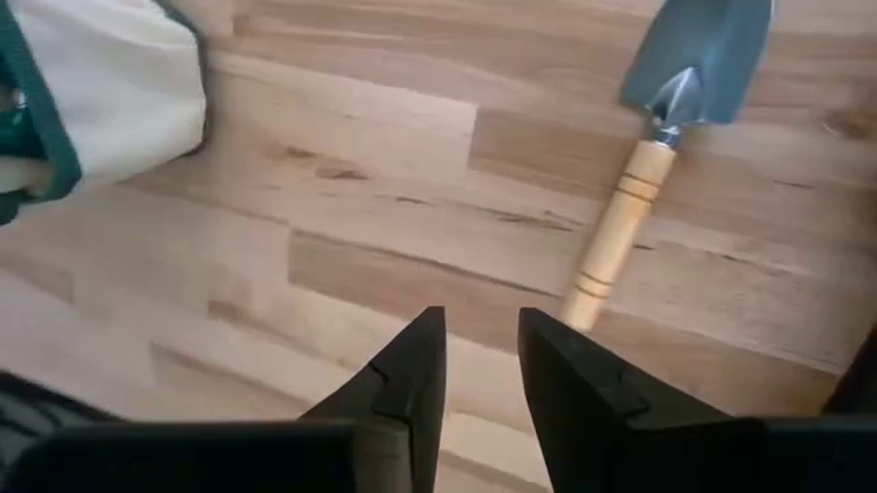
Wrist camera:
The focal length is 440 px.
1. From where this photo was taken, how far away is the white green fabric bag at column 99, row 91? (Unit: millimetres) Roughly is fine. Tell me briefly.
189 millimeters or so.
